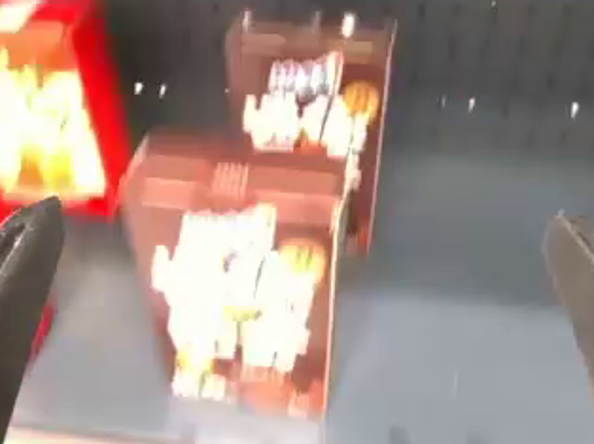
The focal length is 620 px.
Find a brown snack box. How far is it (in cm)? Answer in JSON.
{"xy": [307, 70], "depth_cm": 34.1}
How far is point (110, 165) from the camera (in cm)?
45.0
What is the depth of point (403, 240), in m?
0.438
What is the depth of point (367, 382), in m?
0.362
